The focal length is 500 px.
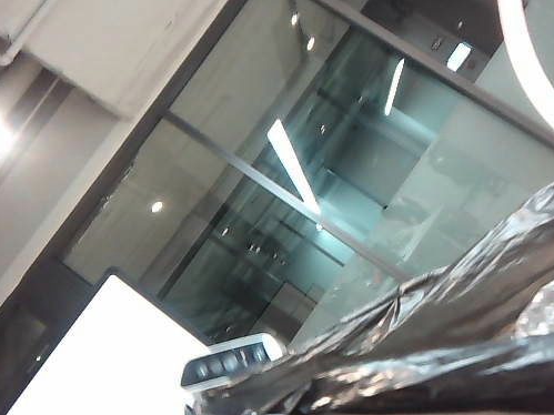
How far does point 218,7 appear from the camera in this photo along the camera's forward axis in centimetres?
283.2

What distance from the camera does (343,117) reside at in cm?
322.2

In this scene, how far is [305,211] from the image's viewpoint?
2879 mm

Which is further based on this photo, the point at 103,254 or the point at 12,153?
the point at 103,254

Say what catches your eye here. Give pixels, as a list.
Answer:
- wrinkled black garbage bag (464, 374)
- pale curved hoop (537, 76)

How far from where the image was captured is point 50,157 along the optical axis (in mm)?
2831

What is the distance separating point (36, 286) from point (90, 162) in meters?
0.771

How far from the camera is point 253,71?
131.45 inches

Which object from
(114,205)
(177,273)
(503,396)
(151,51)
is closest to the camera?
(503,396)

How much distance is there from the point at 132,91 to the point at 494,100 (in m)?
1.934

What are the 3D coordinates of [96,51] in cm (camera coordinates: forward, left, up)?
(237.8, 81.7, 70.5)

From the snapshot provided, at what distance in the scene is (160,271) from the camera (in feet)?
12.412

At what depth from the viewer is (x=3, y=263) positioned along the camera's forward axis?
277.2 cm

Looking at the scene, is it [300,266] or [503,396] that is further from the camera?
[300,266]

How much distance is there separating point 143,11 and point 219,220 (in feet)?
5.608

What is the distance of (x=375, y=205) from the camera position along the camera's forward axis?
3.046 m

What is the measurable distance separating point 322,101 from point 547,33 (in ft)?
4.392

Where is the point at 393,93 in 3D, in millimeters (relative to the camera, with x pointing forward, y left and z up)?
(3137, -725, 707)
